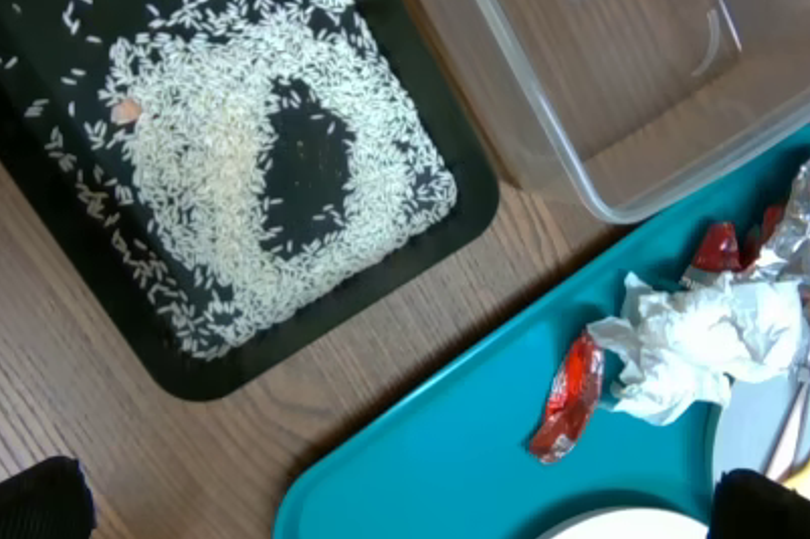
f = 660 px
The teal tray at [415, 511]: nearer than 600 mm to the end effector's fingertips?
yes

